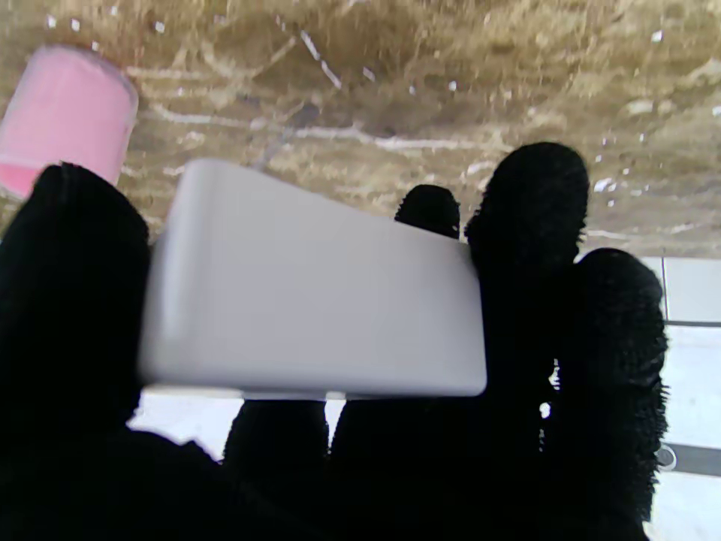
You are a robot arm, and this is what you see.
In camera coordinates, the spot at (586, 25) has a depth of 19.7cm.
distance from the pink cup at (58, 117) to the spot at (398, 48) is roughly 18.6cm
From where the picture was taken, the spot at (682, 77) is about 22.2cm away.
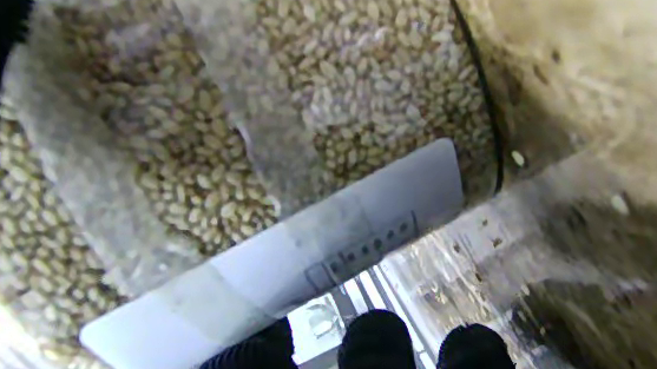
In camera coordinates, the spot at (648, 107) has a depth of 6.2cm.
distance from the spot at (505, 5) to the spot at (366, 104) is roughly 2.3cm
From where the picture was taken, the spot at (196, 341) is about 10.1cm away.
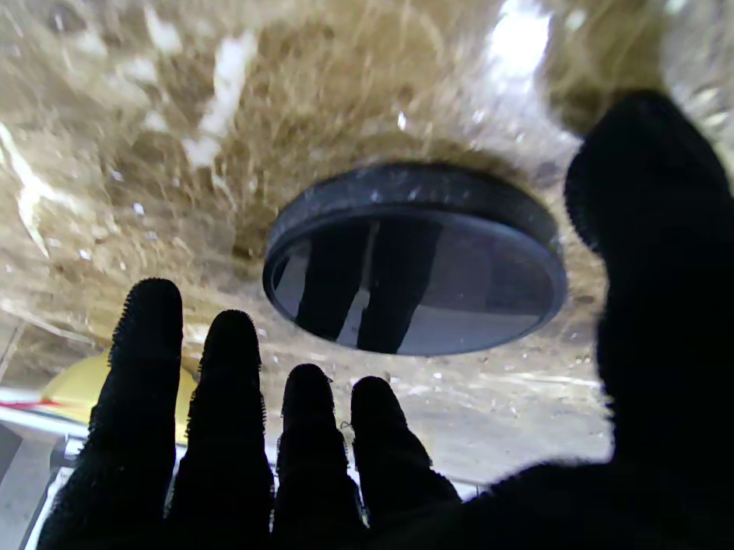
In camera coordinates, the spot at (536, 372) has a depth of 20.6cm.
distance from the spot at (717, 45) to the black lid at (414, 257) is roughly 6.7cm
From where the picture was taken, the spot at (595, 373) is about 19.9cm away.
